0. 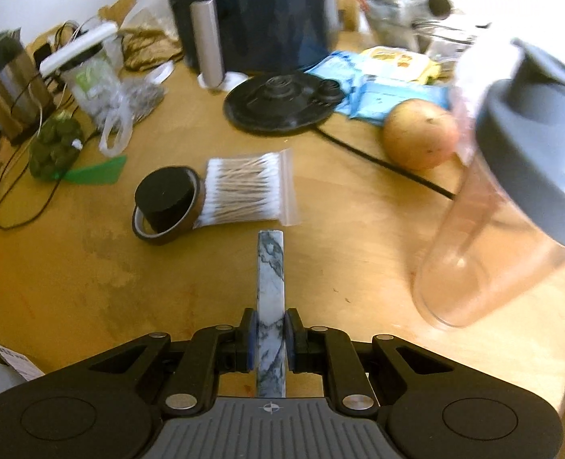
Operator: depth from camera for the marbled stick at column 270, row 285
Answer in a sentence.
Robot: That's 14.6 cm.
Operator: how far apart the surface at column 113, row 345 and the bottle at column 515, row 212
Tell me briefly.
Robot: About 30.1 cm.
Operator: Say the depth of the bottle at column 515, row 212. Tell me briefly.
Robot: Approximately 9.7 cm.
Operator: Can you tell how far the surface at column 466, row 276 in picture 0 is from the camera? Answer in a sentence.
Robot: The depth is 15.6 cm.
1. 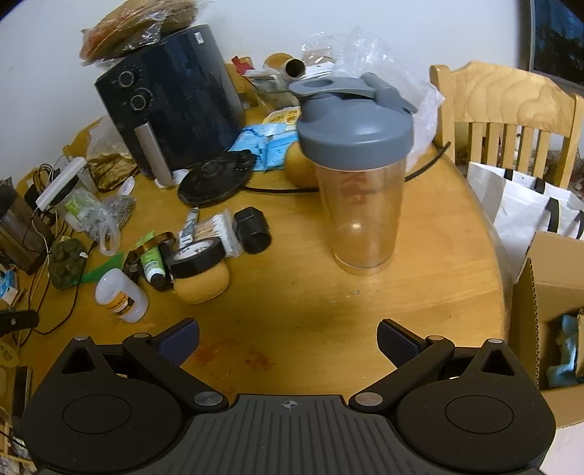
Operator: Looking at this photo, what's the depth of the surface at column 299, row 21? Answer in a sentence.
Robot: It's roughly 55.4 cm from the lens.
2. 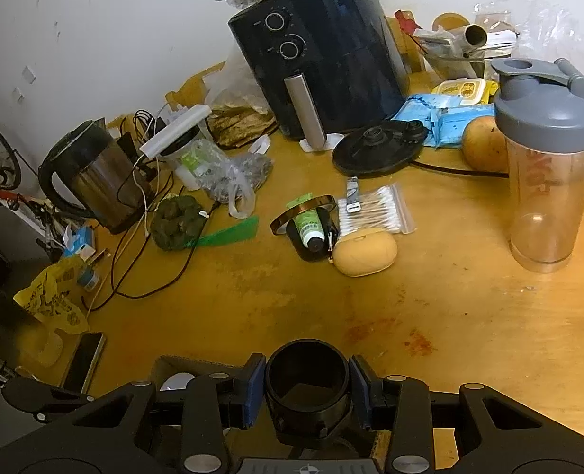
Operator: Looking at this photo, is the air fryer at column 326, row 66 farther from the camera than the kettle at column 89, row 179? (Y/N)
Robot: N
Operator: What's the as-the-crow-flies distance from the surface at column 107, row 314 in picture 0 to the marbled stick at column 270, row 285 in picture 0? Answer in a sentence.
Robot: It comes to 19.4 cm.
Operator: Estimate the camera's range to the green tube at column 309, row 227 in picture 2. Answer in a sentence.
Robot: I'd estimate 38.4 cm.
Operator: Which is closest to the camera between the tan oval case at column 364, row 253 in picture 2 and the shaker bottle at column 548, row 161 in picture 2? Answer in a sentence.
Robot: The closer one is the shaker bottle.
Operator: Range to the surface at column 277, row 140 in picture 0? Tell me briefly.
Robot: Approximately 34.6 cm.
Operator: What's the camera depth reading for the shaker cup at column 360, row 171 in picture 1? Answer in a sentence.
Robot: The camera is 18.1 cm from the shaker cup at column 360, row 171 in picture 1.
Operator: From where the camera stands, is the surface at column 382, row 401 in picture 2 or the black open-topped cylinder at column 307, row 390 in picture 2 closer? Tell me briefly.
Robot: Should be the surface at column 382, row 401 in picture 2.
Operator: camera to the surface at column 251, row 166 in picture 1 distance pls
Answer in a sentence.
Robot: I'd say 45.1 cm.
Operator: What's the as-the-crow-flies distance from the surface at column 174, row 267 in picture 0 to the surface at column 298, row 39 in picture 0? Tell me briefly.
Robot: Looks like 35.8 cm.
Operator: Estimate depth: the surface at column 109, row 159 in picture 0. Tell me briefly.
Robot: Close to 36.6 cm.
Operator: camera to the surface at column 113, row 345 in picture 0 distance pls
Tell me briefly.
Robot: Maybe 22.7 cm.
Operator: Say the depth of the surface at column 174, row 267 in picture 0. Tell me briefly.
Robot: Close to 26.5 cm.
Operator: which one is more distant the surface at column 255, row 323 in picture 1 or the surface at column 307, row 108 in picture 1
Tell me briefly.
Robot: Probably the surface at column 255, row 323 in picture 1.
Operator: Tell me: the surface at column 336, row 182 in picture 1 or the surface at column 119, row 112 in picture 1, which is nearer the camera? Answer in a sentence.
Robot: The surface at column 336, row 182 in picture 1 sits closer.
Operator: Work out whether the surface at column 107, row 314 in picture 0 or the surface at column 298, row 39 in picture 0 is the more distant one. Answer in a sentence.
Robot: The farther one is the surface at column 298, row 39 in picture 0.
